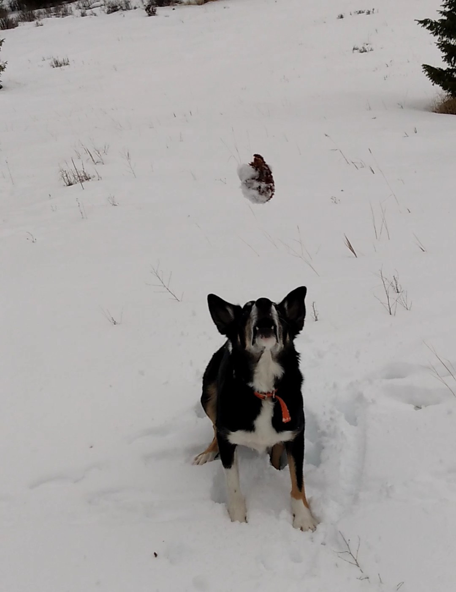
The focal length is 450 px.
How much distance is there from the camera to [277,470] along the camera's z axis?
8.95 feet

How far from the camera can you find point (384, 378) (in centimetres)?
303

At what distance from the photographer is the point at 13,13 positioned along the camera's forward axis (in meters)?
23.5

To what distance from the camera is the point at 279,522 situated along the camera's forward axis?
7.77 ft

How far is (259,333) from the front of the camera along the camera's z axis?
2146mm

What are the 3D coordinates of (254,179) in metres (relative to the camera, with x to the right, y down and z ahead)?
(0.24, -1.06, 4.07)

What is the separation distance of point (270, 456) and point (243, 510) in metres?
0.44

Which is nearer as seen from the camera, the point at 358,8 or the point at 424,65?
the point at 424,65

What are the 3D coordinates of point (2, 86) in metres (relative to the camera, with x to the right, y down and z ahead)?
(-6.54, -6.07, 13.05)

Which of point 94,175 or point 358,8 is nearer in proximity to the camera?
point 94,175

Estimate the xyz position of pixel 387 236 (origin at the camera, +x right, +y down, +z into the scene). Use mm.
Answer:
(1670, -626, 4719)

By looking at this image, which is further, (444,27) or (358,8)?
(358,8)

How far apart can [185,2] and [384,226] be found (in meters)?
19.8

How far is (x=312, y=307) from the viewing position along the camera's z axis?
3814mm

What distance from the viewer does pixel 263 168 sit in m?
3.93

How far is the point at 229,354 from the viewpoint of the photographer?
8.20ft

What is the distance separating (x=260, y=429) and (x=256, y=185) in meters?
2.50

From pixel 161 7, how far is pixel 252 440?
22.7 metres

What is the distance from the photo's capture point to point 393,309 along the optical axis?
12.0ft

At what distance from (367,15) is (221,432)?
16.7m

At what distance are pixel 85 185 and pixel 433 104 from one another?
6685 millimetres
